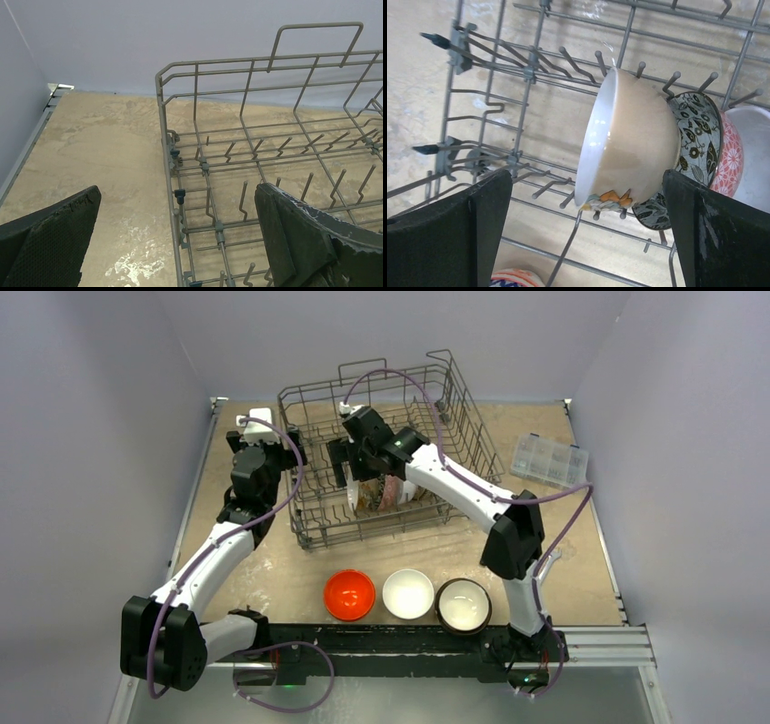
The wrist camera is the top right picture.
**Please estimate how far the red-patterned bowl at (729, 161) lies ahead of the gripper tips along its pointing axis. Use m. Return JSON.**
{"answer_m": 0.015}

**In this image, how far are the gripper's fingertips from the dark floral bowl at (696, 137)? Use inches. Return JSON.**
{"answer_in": 3.0}

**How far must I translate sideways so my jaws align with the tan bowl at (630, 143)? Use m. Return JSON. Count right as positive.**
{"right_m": 0.026}

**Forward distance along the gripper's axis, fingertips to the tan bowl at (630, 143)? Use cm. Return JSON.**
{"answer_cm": 1.9}

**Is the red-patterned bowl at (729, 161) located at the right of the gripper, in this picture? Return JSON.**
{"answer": true}

